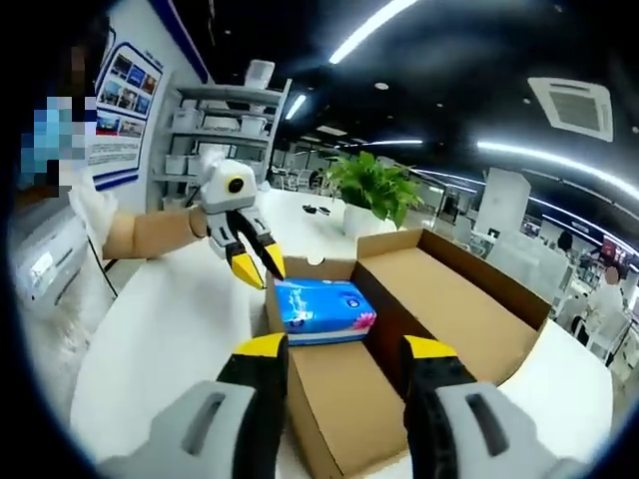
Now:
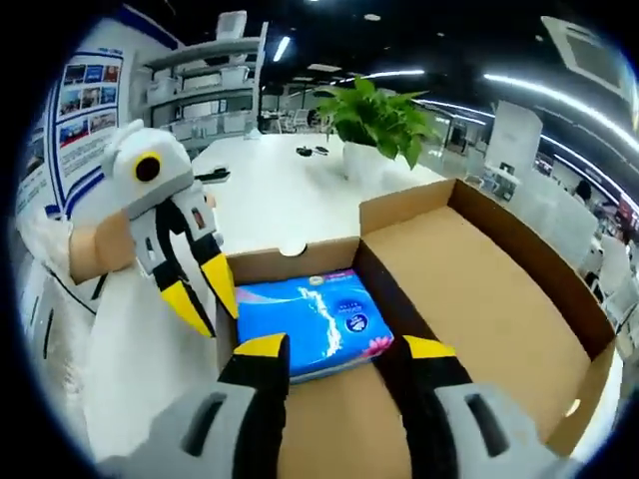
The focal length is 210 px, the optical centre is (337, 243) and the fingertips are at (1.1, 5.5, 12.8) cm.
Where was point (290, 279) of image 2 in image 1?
[309, 279]
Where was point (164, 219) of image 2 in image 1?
[231, 220]
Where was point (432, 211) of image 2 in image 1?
[407, 249]
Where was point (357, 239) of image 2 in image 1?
[355, 261]
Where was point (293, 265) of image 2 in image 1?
[312, 272]
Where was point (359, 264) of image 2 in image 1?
[355, 278]
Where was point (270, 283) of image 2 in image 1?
[295, 279]
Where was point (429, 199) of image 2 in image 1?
[406, 240]
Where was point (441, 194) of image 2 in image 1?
[413, 238]
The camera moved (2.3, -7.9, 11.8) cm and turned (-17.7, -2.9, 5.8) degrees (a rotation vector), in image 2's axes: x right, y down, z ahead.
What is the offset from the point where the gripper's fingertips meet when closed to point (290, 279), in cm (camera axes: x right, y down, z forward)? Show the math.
Same point in image 1: (309, 279)
Lens distortion: small
With the camera's turn undone = (309, 279) rotated by (17.7, 2.9, -5.8) degrees = (320, 216)
Parallax in y = 216 - 279 = -63 px
Pixels from centre = 216 - 243 = -27 px
Depth = (focal length · move down - pixels from centre · move ahead) / parallax = (210 · (-7.9) - (-27) · 11.8) / (-63) = (-1659 - (-318.6)) / (-63) = -1340.4 / (-63) = 21.3 cm
Right of the camera ≈ -4.8 cm
Down from the camera ≈ 3.8 cm
Offset = (right, down, depth) - fingertips = (-4.8, 3.8, 21.3) - (1.1, 5.5, 12.8) = (-5.9, -1.7, 8.5) cm
Is that point where the fingertips would close? no
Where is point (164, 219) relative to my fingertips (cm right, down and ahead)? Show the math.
Same point in image 1: (231, 220)
Lens distortion: too large to triangulate
Estimated depth ≈ 14.3 cm
Right of the camera ≈ -15.9 cm
Down from the camera ≈ -2.2 cm
Offset = (right, down, depth) - fingertips = (-15.9, -2.2, 14.3) - (1.1, 5.5, 12.8) = (-17.0, -7.7, 1.5) cm
Is that point where the fingertips would close? no
